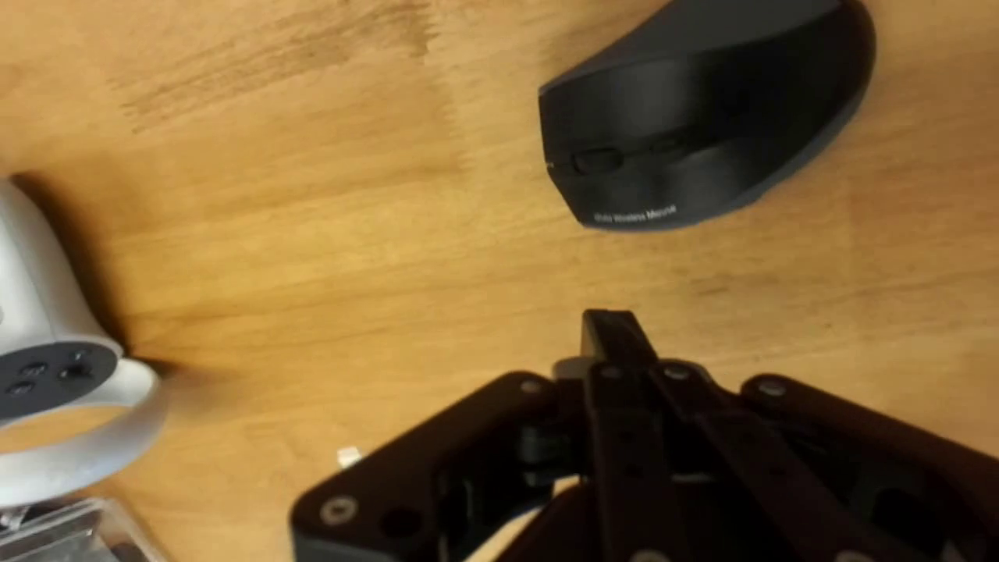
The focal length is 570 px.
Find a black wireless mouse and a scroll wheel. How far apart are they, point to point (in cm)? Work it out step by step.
Black wireless mouse: pixel (688, 118), depth ≈ 17.0 cm
Scroll wheel: pixel (598, 161), depth ≈ 18.4 cm
Difference in the image plane ≈ 2.6 cm
Depth difference = 18.4 − 17.0 = 1.4 cm
Total distance = √(difference in the image plane² + depth difference²) = √(2.6² + 1.4²) = 3.0 cm
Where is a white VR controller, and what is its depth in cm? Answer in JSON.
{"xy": [67, 369], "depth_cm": 28.1}
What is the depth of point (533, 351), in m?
0.262
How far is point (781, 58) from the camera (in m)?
0.164
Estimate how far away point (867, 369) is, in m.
0.238
